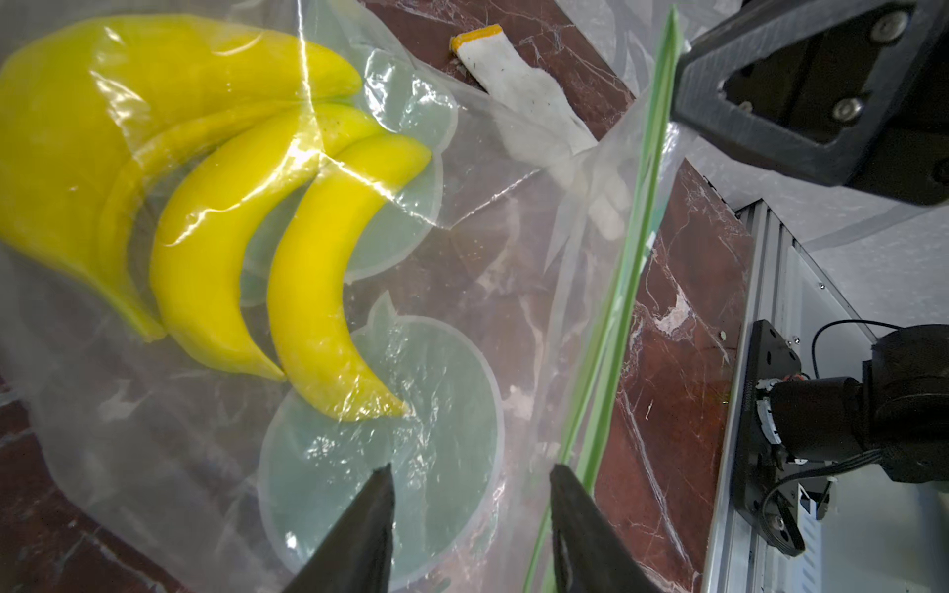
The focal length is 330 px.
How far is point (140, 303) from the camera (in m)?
0.135
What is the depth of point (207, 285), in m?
0.134
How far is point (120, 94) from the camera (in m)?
0.122
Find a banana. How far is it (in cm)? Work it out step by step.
Position in the image: (331, 375)
Edge pixels: (332, 417), (356, 143)
Apparent size = sqrt((356 - 332)^2 + (417 - 143)^2) = 275 px
Physical size ≈ 12.7 cm
Depth = focal length * physical size / apparent size = 330 * 12.7 / 275 = 15.2 cm
